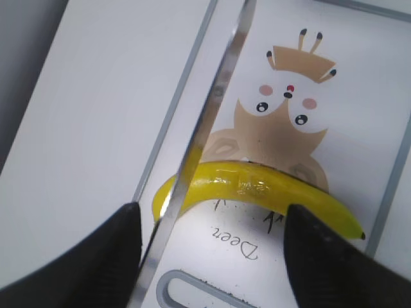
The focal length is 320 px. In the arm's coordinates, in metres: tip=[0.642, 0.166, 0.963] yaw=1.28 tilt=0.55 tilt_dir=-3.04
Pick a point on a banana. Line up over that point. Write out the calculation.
Banana: at (256, 189)
Going straight down, the gripper lands at: (253, 207)
Offset right in the image: about 0.004 m
Offset up in the image: about 0.017 m
Image right, in the arm's axes = (cos(yaw), sin(yaw)) = (cos(1.28), sin(1.28)) = (0.287, 0.958)
Image up, in the arm's axes = (-sin(yaw), cos(yaw)) = (-0.958, 0.287)
Move = offset right * image right + offset up * image up = 0.004 * (0.287, 0.958) + 0.017 * (-0.958, 0.287) = (-0.015, 0.009) m
Target = tip + move = (0.642, 0.166) + (-0.015, 0.009) = (0.627, 0.175) m
Length of the move = sqrt((-0.015)^2 + 0.009^2) = 0.017 m
Lined up already (within 0.02 m)? 0.017 < 0.02, so yes
